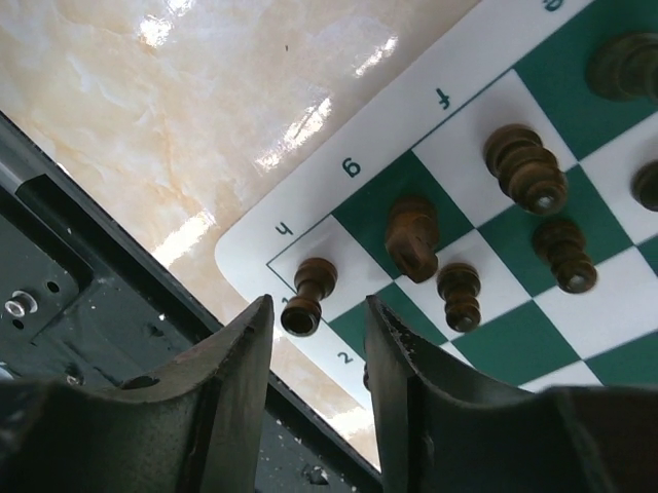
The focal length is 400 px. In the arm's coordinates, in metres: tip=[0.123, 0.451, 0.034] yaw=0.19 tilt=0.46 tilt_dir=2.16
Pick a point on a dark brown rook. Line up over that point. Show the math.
Dark brown rook: at (309, 296)
Spot straight below the gripper: (318, 304)
Error right in the picture ≈ -0.002 m
Error up in the picture ≈ 0.004 m
Picture right, in the arm's axes = (cos(yaw), sin(yaw)) = (cos(0.19), sin(0.19)) = (0.982, 0.189)
Picture up, in the arm's axes = (-sin(yaw), cos(yaw)) = (-0.189, 0.982)
Move = error right · picture right + error up · picture up = -0.002 · (0.982, 0.189) + 0.004 · (-0.189, 0.982) = (-0.003, 0.004) m
New position = tip + move = (0.123, 0.451) + (-0.003, 0.004) = (0.120, 0.455) m
Distance to move = √((-0.003)² + 0.004²) = 0.005 m
Lined up before moving (within 0.02 m)? 0.005 < 0.02, so yes
